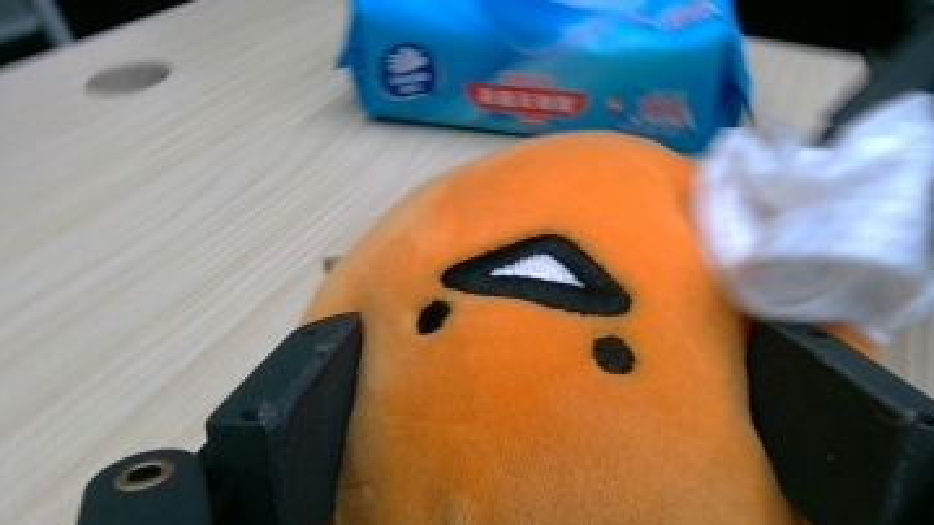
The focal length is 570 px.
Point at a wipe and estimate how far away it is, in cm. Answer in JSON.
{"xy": [815, 214], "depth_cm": 8.9}
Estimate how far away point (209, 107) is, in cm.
33.1
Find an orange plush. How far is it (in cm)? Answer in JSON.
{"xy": [560, 495], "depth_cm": 7.0}
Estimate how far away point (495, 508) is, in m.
0.07
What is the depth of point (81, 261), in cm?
23.5
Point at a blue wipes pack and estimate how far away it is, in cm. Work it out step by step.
Pixel: (506, 66)
Edge pixels: (355, 76), (747, 76)
Size in the image = 747 − 355 = 392 px
Real size ≈ 19.7 cm
Depth = focal length × real size ÷ size in the image = 570 × 19.7 ÷ 392 = 28.6 cm
